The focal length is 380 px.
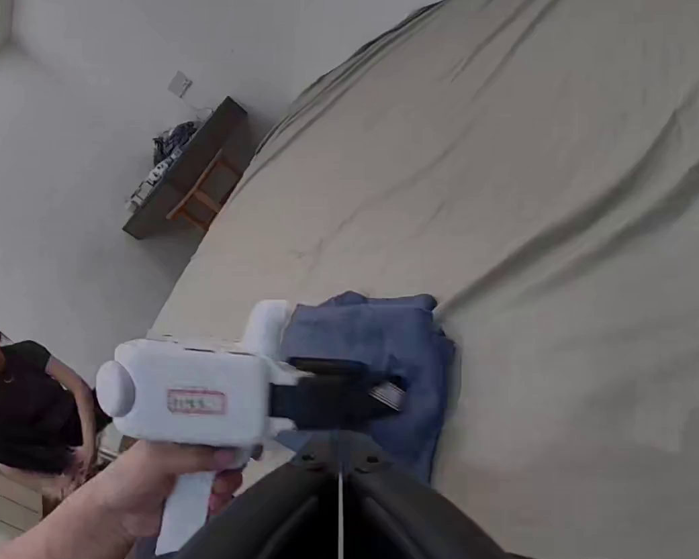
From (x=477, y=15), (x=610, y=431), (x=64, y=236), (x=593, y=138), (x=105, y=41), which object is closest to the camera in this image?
(x=610, y=431)

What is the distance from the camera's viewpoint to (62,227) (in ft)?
6.24

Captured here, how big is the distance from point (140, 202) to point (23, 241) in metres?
0.84

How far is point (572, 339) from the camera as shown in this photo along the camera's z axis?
273 mm

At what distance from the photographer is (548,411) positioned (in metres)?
0.26

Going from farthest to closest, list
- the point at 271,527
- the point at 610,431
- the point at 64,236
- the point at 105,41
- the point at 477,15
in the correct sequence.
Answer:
the point at 64,236 → the point at 105,41 → the point at 477,15 → the point at 610,431 → the point at 271,527

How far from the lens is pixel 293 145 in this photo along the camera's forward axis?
1157mm

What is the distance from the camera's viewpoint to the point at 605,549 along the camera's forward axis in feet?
0.55

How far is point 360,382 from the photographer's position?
30.7cm

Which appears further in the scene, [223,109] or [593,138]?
[223,109]

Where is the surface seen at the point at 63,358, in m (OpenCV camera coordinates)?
(-1.713, 0.473, 1.841)

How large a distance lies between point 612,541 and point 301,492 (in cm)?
23.7

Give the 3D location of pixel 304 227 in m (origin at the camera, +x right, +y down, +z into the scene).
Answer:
(-0.087, -0.102, 0.735)

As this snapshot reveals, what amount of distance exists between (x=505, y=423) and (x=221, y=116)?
188.9 cm

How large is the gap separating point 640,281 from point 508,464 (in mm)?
180

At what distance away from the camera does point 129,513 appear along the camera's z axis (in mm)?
222

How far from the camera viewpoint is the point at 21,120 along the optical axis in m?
1.70

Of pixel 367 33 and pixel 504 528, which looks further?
pixel 367 33

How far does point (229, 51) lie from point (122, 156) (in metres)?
1.17

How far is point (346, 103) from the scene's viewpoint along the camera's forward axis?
3.405 ft

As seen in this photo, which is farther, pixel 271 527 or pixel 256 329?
pixel 256 329

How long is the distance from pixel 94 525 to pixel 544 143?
1.966ft

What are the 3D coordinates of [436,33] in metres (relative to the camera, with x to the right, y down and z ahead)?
(0.241, -0.671, 0.891)
